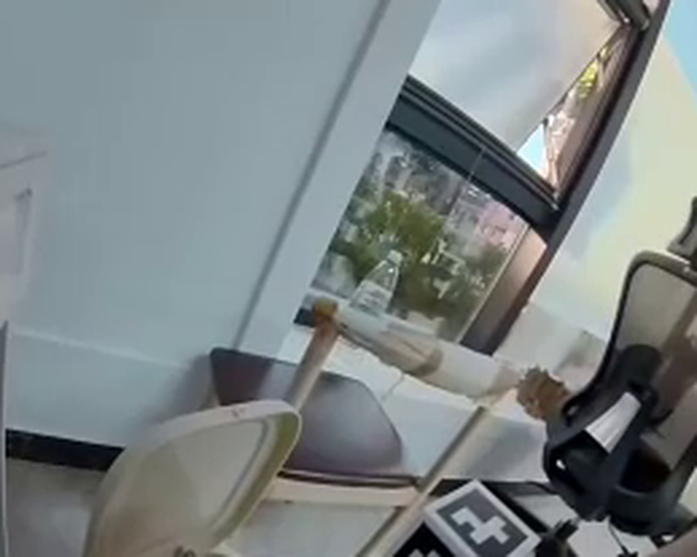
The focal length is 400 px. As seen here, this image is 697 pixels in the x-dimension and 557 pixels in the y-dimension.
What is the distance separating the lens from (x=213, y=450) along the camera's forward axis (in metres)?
0.283

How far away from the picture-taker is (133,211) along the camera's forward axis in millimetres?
658

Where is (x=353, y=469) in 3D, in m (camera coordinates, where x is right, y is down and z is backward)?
(0.016, 0.304, -0.606)

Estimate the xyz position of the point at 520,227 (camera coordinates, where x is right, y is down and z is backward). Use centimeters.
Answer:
(64.6, -20.2, -153.7)

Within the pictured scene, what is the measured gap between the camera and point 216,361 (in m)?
0.746

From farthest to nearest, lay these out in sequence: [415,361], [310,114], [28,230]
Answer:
[310,114] > [415,361] > [28,230]

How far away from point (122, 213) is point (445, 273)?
112.1 centimetres

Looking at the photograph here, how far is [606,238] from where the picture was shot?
1733mm

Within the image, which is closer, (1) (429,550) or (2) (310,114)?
(1) (429,550)

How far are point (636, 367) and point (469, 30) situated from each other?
44.09 inches

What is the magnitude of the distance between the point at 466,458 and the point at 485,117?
117.5 cm

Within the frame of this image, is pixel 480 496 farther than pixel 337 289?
No

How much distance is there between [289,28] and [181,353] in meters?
0.649

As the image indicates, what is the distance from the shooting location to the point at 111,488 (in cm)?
20.5

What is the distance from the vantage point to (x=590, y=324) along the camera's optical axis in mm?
1917

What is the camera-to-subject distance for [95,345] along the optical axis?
0.692 m

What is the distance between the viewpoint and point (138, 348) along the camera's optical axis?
0.733 metres
